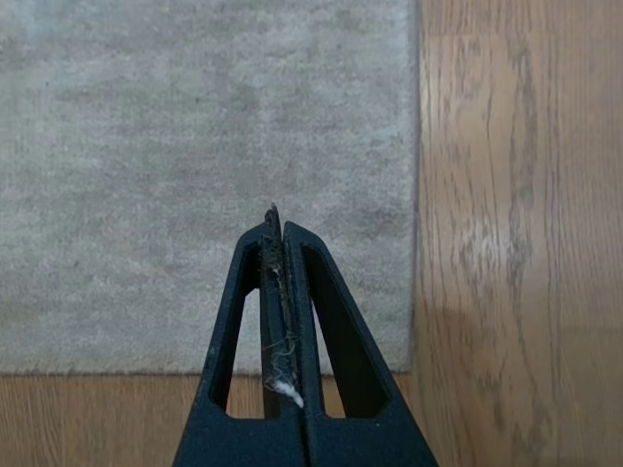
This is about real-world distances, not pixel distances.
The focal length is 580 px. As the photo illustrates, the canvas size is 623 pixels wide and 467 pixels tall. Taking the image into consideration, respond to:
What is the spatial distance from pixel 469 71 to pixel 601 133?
148 mm

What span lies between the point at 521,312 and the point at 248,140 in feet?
1.093

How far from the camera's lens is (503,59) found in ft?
2.062

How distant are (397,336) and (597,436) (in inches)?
9.27

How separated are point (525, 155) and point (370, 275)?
203mm

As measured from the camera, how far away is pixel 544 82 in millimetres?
632

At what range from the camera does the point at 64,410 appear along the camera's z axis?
0.566m

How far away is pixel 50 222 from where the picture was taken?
22.29 inches

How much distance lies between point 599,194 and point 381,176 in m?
0.225

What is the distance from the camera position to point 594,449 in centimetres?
62.0

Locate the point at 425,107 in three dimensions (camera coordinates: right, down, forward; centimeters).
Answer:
(11.3, -12.8, 61.8)

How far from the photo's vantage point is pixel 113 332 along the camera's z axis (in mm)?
566

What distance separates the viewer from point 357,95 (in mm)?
603

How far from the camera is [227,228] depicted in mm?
582

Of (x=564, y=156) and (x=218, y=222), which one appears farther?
(x=564, y=156)

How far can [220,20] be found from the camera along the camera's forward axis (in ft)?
1.950

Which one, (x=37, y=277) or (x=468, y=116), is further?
(x=468, y=116)

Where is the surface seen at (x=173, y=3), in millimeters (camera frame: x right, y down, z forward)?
(-144, -236, 590)

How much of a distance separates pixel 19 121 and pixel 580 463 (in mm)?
686

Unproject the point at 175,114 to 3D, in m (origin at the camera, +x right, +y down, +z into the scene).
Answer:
(-0.142, -0.122, 0.585)
